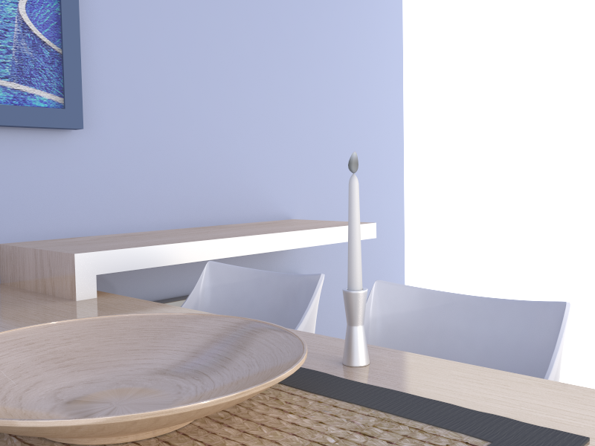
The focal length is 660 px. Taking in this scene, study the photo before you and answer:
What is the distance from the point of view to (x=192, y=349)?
1020mm

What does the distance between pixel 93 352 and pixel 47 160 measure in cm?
126

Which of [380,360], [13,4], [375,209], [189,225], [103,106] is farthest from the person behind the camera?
[375,209]

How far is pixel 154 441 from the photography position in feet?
2.54

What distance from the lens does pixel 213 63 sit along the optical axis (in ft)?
8.49

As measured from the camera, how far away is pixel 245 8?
2.70 meters

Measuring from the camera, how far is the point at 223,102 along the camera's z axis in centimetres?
263

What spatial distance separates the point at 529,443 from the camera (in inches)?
29.3

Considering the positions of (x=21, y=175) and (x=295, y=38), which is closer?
(x=21, y=175)

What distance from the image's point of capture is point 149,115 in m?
2.38

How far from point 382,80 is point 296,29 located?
26.4 inches

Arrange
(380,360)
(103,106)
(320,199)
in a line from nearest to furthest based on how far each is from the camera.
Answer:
(380,360), (103,106), (320,199)

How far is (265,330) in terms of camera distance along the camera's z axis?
101 centimetres

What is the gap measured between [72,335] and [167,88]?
5.10 feet

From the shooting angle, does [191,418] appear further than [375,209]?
No

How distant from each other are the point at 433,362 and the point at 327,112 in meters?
2.15

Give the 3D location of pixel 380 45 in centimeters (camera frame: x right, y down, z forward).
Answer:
(43, -91, 338)

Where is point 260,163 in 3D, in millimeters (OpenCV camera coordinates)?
(-156, -251, 2795)

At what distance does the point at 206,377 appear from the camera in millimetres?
934

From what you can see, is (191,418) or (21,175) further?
(21,175)

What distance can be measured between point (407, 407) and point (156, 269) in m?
1.70

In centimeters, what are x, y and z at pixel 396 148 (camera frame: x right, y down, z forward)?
(53, -40, 352)

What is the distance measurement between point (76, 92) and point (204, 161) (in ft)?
2.01
